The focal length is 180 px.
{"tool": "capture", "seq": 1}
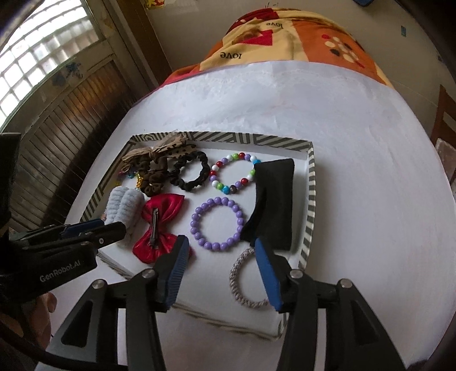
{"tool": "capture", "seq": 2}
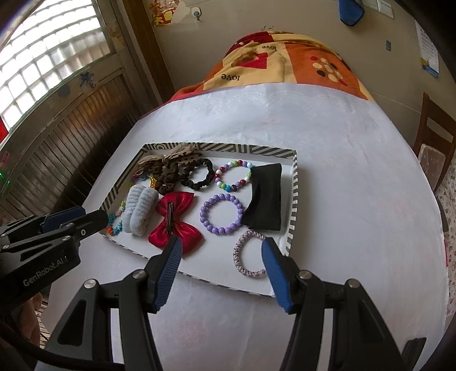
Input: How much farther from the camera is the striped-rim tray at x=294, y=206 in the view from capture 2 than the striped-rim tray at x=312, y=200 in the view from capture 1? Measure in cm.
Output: 5.3 cm.
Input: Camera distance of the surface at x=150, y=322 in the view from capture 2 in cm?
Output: 18.2 cm.
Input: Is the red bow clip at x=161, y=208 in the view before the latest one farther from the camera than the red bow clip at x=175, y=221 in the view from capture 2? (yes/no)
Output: No.
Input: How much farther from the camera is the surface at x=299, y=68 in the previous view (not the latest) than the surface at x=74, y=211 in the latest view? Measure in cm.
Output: 12.3 cm.
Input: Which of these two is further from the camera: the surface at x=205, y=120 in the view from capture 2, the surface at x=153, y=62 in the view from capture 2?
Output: The surface at x=153, y=62 in the view from capture 2.
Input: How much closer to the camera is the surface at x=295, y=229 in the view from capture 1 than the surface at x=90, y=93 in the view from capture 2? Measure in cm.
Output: 19.6 cm.
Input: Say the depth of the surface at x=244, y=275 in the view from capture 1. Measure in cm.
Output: 17.1 cm.
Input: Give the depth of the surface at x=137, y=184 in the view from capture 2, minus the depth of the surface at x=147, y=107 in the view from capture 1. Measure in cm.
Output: -10.9 cm.
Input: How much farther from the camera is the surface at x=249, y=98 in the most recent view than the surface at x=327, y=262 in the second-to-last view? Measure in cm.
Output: 22.1 cm.
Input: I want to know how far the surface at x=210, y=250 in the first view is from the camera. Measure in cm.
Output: 19.5 cm.
